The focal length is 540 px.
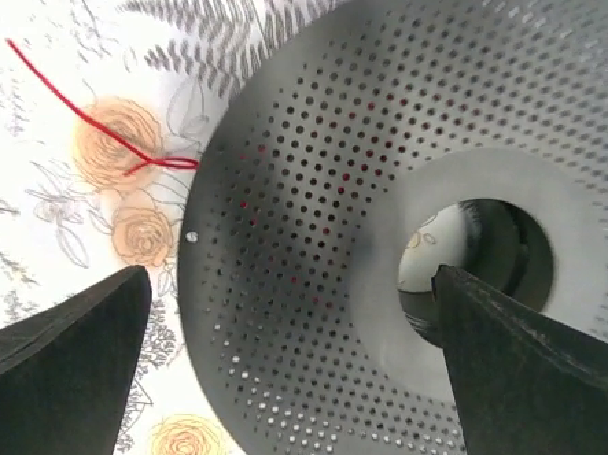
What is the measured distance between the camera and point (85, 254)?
234 mm

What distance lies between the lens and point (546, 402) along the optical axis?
0.085 meters

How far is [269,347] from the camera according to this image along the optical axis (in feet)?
0.585

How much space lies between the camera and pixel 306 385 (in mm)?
183

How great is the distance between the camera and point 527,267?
198mm

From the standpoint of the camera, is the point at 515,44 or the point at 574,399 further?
the point at 515,44

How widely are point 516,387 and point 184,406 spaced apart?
191mm

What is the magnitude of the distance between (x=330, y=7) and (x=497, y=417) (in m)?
0.173

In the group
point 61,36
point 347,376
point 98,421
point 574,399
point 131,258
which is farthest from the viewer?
point 131,258

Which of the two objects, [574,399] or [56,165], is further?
[56,165]

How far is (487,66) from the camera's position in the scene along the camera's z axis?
0.538 ft

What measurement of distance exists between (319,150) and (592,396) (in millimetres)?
109

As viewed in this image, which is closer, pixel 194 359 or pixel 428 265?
pixel 194 359

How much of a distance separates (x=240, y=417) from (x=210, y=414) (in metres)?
0.079

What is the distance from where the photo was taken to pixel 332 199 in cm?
16.9

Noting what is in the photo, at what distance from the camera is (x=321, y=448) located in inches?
7.42

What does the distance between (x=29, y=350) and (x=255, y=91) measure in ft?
0.329

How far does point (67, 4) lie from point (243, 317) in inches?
5.69

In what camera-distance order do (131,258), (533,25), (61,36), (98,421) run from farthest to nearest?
(131,258) → (61,36) → (533,25) → (98,421)

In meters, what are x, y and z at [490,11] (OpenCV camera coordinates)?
(0.056, -0.065, 0.160)

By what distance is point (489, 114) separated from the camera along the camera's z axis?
169 millimetres

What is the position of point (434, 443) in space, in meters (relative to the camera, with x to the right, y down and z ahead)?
(0.046, 0.076, 0.192)

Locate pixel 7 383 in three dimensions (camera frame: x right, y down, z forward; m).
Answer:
(-0.043, 0.022, 0.077)
